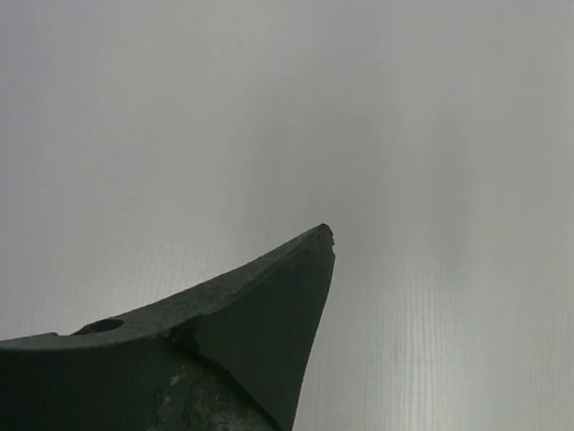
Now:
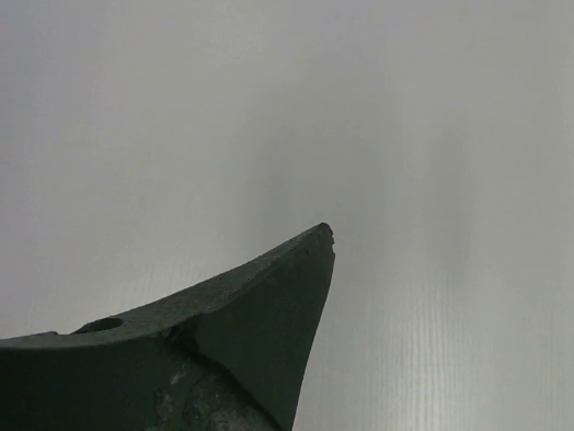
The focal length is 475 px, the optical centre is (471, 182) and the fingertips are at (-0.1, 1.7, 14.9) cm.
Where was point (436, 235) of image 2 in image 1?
[432, 232]
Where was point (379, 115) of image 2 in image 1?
[377, 111]
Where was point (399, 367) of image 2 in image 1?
[393, 363]
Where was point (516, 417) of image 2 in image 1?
[508, 412]
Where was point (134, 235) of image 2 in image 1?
[134, 229]
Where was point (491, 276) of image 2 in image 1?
[486, 274]
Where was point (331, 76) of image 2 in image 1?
[329, 71]
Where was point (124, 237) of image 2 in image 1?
[124, 231]
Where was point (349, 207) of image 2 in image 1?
[347, 203]
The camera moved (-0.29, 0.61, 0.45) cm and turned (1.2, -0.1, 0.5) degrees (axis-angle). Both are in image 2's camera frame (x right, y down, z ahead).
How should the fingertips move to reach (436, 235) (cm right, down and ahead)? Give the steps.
In image 1: (432, 232)
Lens distortion: small
Corrected for the turn = (432, 232) rotated by (-1.2, 0.1, -0.5) degrees = (433, 242)
Shift in y = 242 − 235 = 7 px, too small to triangulate
Estimated depth ≈ 35.5 cm
Right of the camera = (x − centre x) × depth ÷ focal length = (436 − 471) × 35.5 ÷ 475 = -2.6 cm
Down from the camera = (y − centre y) × depth ÷ focal length = (235 − 182) × 35.5 ÷ 475 = 4.0 cm
From the fingertips = (right, down, depth) − fingertips = (-2.6, 4.0, 35.5) − (-0.1, 1.7, 14.9) = (-2.5, 2.3, 20.6) cm
Is that point where the fingertips would close? no
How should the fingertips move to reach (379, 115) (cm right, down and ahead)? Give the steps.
In image 1: (377, 111)
Lens distortion: small
Corrected for the turn = (377, 111) rotated by (-1.2, 0.1, -0.5) degrees = (378, 122)
Shift in y = 122 − 115 = 7 px, too small to triangulate
Estimated depth ≈ 35.8 cm
Right of the camera = (x − centre x) × depth ÷ focal length = (379 − 471) × 35.8 ÷ 475 = -6.9 cm
Down from the camera = (y − centre y) × depth ÷ focal length = (115 − 182) × 35.8 ÷ 475 = -5.0 cm
From the fingertips = (right, down, depth) − fingertips = (-6.9, -5.0, 35.8) − (-0.1, 1.7, 14.9) = (-6.8, -6.7, 20.9) cm
Is that point where the fingertips would close? no
